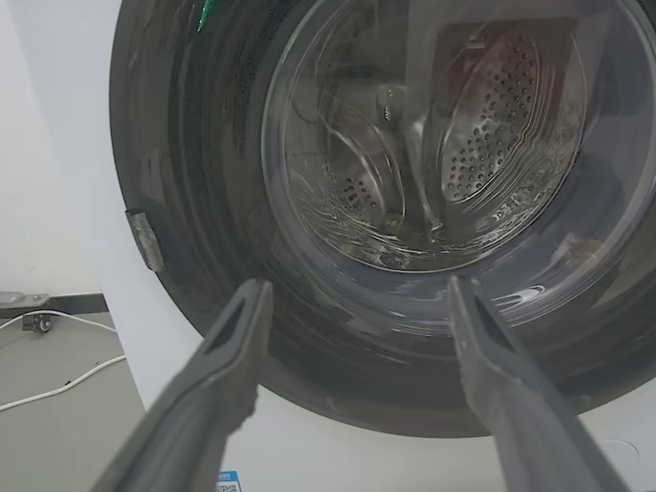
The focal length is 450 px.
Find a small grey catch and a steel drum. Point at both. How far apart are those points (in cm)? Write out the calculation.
Small grey catch: at (145, 240), depth: about 32.7 cm
Steel drum: at (463, 129), depth: about 39.4 cm
Gap across the image: about 26.6 cm
Depth gap = 39.4 - 32.7 = 6.7 cm
Distance = sqrt(gap across the image^2 + depth gap^2) = sqrt(26.6^2 + 6.7^2) = 27.4 cm
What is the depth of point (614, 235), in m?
0.375
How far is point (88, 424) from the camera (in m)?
0.767
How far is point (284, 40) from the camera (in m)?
0.302
